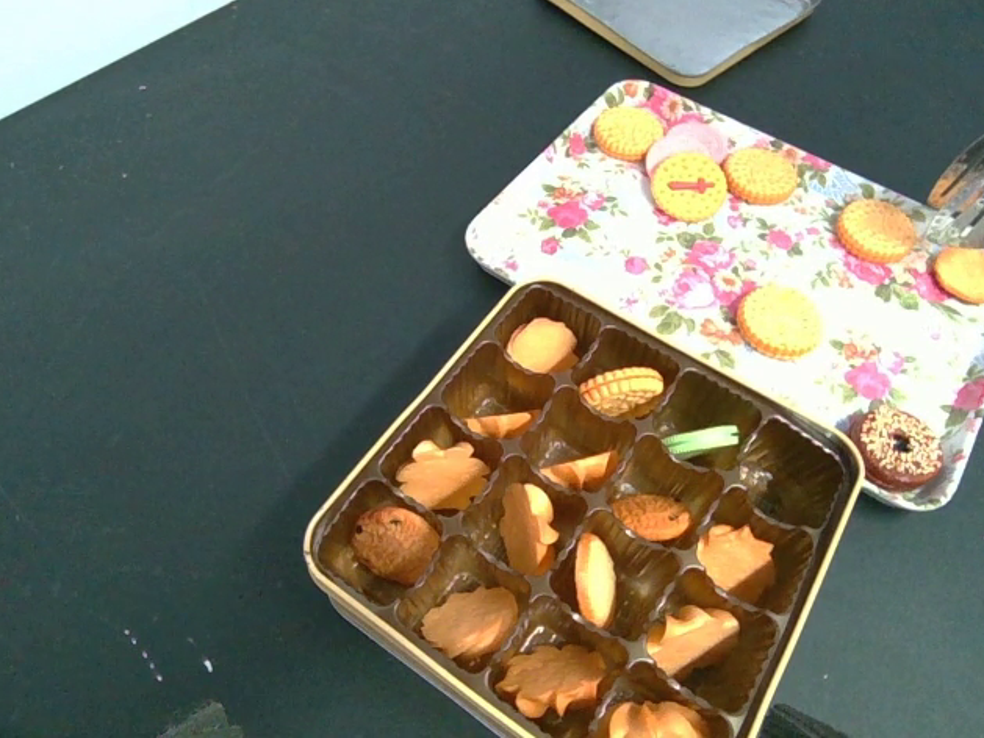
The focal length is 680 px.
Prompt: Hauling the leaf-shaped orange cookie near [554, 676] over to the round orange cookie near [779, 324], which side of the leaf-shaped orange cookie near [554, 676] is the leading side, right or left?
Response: Right.

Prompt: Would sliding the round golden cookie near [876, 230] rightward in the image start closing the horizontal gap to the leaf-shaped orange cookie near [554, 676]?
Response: No.

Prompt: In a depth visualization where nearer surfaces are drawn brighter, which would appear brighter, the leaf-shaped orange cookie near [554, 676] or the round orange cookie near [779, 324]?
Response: The leaf-shaped orange cookie.

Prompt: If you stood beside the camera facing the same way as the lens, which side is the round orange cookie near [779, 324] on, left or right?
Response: Right.

